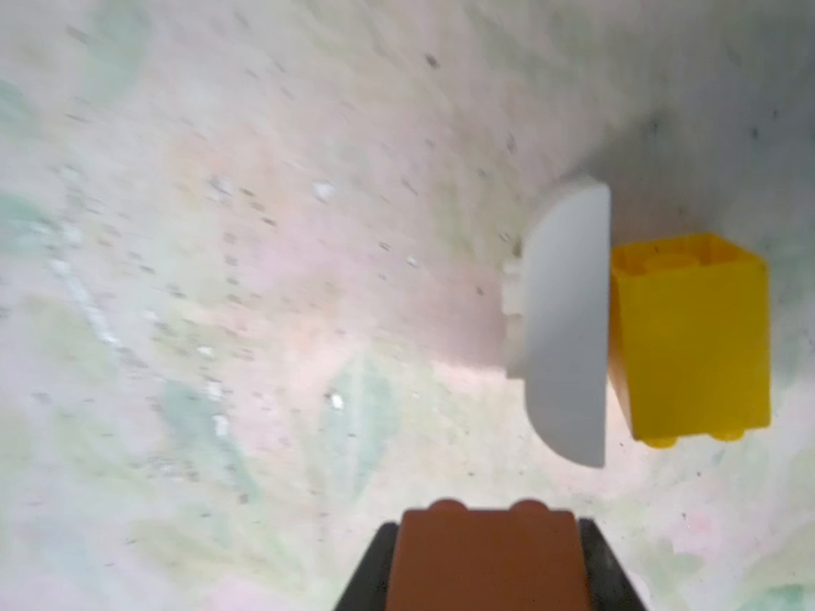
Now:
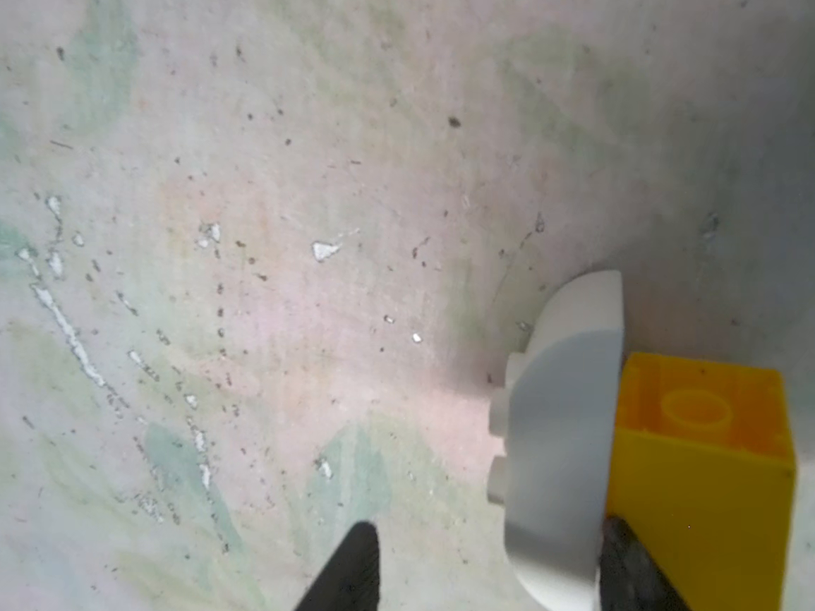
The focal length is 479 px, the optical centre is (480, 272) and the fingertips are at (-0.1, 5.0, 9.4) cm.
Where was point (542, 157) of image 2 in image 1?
[508, 84]
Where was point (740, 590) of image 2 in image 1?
[733, 387]
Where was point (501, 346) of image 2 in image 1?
[488, 259]
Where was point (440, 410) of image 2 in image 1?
[438, 328]
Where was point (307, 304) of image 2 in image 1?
[311, 242]
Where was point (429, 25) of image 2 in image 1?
out of view
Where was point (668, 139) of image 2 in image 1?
[609, 58]
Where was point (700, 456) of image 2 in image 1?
[685, 277]
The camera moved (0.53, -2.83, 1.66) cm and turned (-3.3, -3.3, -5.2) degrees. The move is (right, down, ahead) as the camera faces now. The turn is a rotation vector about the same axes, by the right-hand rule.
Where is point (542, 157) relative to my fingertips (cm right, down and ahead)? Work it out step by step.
Same point in image 1: (508, 84)
Lens distortion: small
Without the rotation = (508, 84) rotated by (3.3, 3.3, 5.2) degrees = (556, 55)
Disparity in y = 55 - 157 = -102 px
Pixels from centre = 55 - 272 = -217 px
Depth = (focal length · move down - pixels from centre · move ahead) / disparity = (479 · (-2.83) - (-217) · 1.66) / (-102) = (-1355.57 - (-360.22)) / (-102) = -995.35 / (-102) = 9.8 cm
Right of the camera ≈ 1.3 cm
Down from the camera ≈ -2.2 cm
Offset = (right, down, depth) - fingertips = (1.3, -2.2, 9.8) - (-0.1, 5.0, 9.4) = (1.4, -7.2, 0.4) cm
Between the fingers? no
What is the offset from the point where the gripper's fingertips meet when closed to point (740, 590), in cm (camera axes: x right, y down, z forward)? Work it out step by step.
Same point in image 1: (733, 387)
Lens distortion: small
Without the rotation = (733, 387) rotated by (3.3, 3.3, 5.2) degrees = (755, 385)
Disparity in y = 385 - 590 = -205 px
Pixels from centre = 385 - 272 = 113 px
Depth = (focal length · move down - pixels from centre · move ahead) / disparity = (479 · (-2.83) - 113 · 1.66) / (-205) = (-1355.57 - 187.58) / (-205) = -1543.15 / (-205) = 7.5 cm
Right of the camera ≈ 4.1 cm
Down from the camera ≈ 4.7 cm
Offset = (right, down, depth) - fingertips = (4.1, 4.7, 7.5) - (-0.1, 5.0, 9.4) = (4.2, -0.3, -1.9) cm
Between the fingers? maybe
